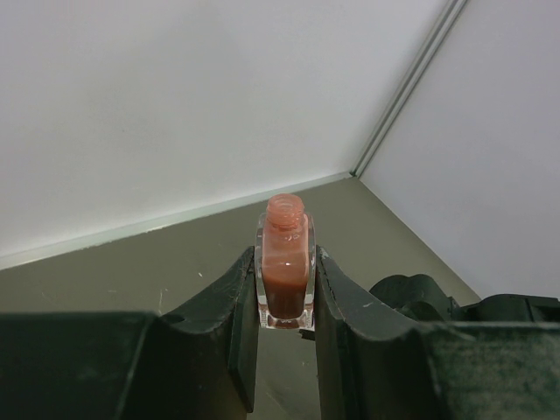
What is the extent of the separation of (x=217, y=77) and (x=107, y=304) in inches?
14.77

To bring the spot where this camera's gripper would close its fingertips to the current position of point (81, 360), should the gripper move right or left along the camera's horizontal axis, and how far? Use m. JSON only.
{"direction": "left", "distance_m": 0.020}

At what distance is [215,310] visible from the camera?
81 millimetres

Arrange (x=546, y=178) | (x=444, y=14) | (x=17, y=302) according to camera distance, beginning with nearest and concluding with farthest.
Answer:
(x=17, y=302)
(x=546, y=178)
(x=444, y=14)

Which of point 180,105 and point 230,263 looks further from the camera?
point 230,263

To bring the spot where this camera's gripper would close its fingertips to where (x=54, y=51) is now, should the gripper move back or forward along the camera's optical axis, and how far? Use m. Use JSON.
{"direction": "forward", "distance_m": 0.221}

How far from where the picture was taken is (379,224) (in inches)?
33.56

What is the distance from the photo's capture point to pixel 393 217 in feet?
2.94

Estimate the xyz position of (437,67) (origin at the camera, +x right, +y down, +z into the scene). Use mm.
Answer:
(350, -328, 778)

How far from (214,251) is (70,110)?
319mm

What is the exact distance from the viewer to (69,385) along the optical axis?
0.03 meters

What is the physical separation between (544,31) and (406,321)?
2.582 feet

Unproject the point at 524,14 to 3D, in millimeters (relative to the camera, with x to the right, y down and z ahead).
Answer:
(451, -368, 635)

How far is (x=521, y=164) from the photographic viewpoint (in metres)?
0.69

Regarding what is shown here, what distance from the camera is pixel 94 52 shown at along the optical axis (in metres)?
0.39

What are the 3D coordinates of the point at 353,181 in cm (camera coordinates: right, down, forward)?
(19.1, -8.1, 95.5)

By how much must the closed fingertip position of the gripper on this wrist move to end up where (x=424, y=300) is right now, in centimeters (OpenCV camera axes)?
(12.1, 5.9, 14.6)

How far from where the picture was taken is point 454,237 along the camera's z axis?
82.9 centimetres

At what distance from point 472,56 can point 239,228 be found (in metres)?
0.61

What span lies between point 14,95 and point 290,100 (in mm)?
421

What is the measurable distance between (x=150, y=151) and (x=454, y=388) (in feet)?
1.86

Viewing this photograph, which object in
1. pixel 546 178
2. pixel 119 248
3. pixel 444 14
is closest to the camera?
pixel 119 248

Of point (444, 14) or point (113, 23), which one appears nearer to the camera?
point (113, 23)

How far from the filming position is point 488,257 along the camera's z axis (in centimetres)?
77.8

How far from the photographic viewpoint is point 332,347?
0.07 meters

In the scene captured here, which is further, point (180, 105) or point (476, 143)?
point (476, 143)

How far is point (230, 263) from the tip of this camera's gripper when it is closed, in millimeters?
488
